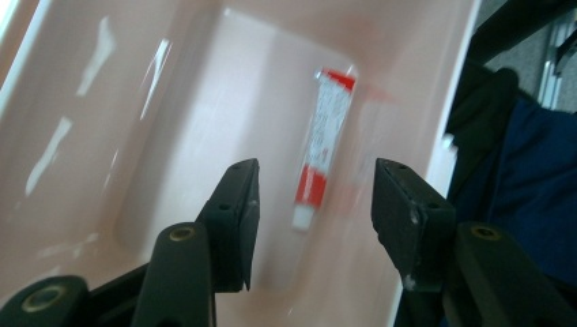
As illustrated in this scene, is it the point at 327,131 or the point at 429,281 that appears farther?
the point at 327,131

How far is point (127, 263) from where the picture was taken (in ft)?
0.708

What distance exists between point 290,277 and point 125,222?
13.3 centimetres

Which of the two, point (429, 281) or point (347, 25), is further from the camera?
point (347, 25)

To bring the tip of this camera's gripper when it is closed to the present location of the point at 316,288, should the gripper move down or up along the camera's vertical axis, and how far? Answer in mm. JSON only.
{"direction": "down", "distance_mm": 92}

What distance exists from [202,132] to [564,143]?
14.82 inches

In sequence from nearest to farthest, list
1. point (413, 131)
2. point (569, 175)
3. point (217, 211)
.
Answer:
point (217, 211) < point (413, 131) < point (569, 175)

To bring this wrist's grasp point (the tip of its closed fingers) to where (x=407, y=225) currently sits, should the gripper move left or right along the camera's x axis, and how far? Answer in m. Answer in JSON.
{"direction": "right", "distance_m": 0.021}

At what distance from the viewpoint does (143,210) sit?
0.718 feet

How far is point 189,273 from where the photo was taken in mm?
56

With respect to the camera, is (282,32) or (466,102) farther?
(466,102)

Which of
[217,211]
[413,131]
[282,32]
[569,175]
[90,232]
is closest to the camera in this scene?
[217,211]

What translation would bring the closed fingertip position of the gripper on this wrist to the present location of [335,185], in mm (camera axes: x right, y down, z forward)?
(28, 10, 125)

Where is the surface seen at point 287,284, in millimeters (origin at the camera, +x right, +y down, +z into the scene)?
(-1, 97, 239)

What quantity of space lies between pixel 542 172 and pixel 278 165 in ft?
0.943

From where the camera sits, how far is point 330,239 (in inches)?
9.18

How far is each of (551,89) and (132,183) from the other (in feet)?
5.053

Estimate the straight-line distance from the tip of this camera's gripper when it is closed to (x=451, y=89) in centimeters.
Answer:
7.4

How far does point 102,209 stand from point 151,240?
1.63 inches

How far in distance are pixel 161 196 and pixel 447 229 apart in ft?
0.663

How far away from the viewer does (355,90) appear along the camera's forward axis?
0.249m

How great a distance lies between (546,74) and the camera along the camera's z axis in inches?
45.98

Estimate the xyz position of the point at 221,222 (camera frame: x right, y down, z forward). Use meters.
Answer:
(-0.016, 0.014, 0.071)

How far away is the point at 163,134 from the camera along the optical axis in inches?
8.78

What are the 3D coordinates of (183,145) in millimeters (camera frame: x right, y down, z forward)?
(-81, -14, 226)

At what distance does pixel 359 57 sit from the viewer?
0.810ft

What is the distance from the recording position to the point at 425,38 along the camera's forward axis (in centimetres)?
16.4
